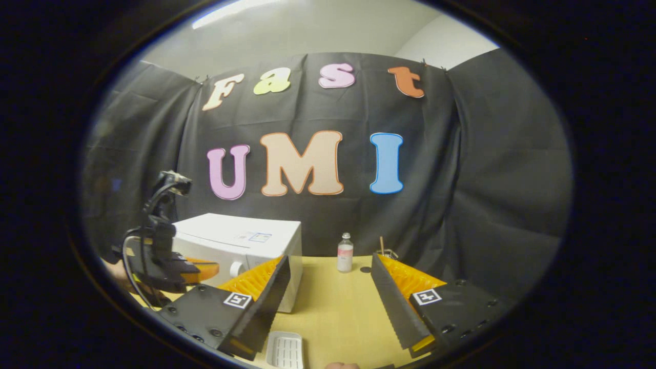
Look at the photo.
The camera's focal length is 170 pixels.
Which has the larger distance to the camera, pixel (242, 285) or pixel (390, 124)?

Pixel (390, 124).

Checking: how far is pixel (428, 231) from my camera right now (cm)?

71.7 centimetres.

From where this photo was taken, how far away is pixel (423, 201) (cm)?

69.4 centimetres.

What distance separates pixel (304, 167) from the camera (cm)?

69.6 centimetres.

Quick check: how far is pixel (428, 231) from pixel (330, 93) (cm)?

94.1 centimetres.

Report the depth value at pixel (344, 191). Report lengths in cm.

70.1 centimetres.

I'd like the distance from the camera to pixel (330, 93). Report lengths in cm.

67.9 centimetres.

